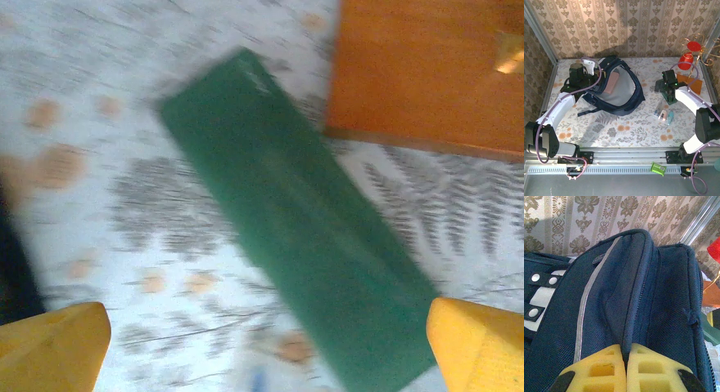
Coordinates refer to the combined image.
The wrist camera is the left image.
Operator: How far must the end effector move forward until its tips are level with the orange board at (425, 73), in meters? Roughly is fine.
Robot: About 0.13 meters
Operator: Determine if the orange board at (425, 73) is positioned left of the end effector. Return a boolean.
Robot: False
